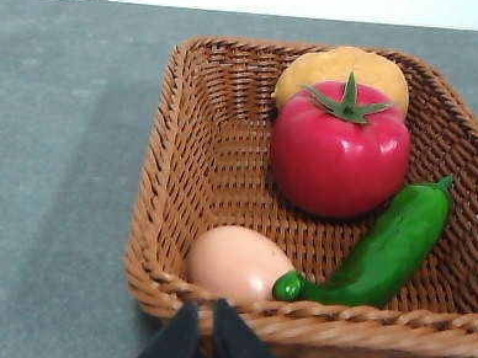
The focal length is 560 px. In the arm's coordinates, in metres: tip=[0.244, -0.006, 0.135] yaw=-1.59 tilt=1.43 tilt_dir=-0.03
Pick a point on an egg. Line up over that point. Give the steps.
Egg: pixel (237, 265)
Where the gripper would land: below the picture
Error right in the picture ≈ 0.017 m
Error up in the picture ≈ 0.101 m
Picture right, in the arm's axes = (cos(yaw), sin(yaw)) = (cos(-1.59), sin(-1.59)) = (-0.019, -1.000)
Picture up, in the arm's axes = (-sin(yaw), cos(yaw)) = (1.000, -0.019)
Move = error right × picture right + error up × picture up = 0.017 × (-0.019, -1.000) + 0.101 × (1.000, -0.019) = (0.101, -0.019) m
Goal = tip + move = (0.244, -0.006) + (0.101, -0.019) = (0.345, -0.025) m
Distance to move = √(0.101² + (-0.019)²) = 0.103 m
Lined up already (within 0.02 m)? 0.103 ≥ 0.02, so no
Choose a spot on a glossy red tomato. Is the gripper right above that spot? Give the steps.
Glossy red tomato: pixel (341, 150)
Where the gripper would land: below the picture
Error right in the picture ≈ 0.075 m
Error up in the picture ≈ 0.176 m
Picture right, in the arm's axes = (cos(yaw), sin(yaw)) = (cos(-1.59), sin(-1.59)) = (-0.019, -1.000)
Picture up, in the arm's axes = (-sin(yaw), cos(yaw)) = (1.000, -0.019)
Move = error right × picture right + error up × picture up = 0.075 × (-0.019, -1.000) + 0.176 × (1.000, -0.019) = (0.175, -0.078) m
Goal = tip + move = (0.244, -0.006) + (0.175, -0.078) = (0.419, -0.084) m
Distance to move = √(0.175² + (-0.078)²) = 0.192 m
Lined up (within 0.02 m)? 0.192 ≥ 0.02, so no
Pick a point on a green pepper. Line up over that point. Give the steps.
Green pepper: pixel (382, 249)
Where the gripper would land: below the picture
Error right in the picture ≈ 0.091 m
Error up in the picture ≈ 0.134 m
Picture right, in the arm's axes = (cos(yaw), sin(yaw)) = (cos(-1.59), sin(-1.59)) = (-0.019, -1.000)
Picture up, in the arm's axes = (-sin(yaw), cos(yaw)) = (1.000, -0.019)
Move = error right × picture right + error up × picture up = 0.091 × (-0.019, -1.000) + 0.134 × (1.000, -0.019) = (0.132, -0.094) m
Goal = tip + move = (0.244, -0.006) + (0.132, -0.094) = (0.376, -0.100) m
Distance to move = √(0.132² + (-0.094)²) = 0.162 m
Lined up already (within 0.02 m)? 0.162 ≥ 0.02, so no
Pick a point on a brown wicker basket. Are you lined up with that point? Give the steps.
Brown wicker basket: pixel (174, 183)
Where the gripper would land: below the picture
Error right in the picture ≈ -0.013 m
Error up in the picture ≈ 0.154 m
Picture right, in the arm's axes = (cos(yaw), sin(yaw)) = (cos(-1.59), sin(-1.59)) = (-0.019, -1.000)
Picture up, in the arm's axes = (-sin(yaw), cos(yaw)) = (1.000, -0.019)
Move = error right × picture right + error up × picture up = -0.013 × (-0.019, -1.000) + 0.154 × (1.000, -0.019) = (0.154, 0.010) m
Goal = tip + move = (0.244, -0.006) + (0.154, 0.010) = (0.398, 0.004) m
Distance to move = √(0.154² + 0.010²) = 0.154 m
Lined up (within 0.02 m)? 0.154 ≥ 0.02, so no
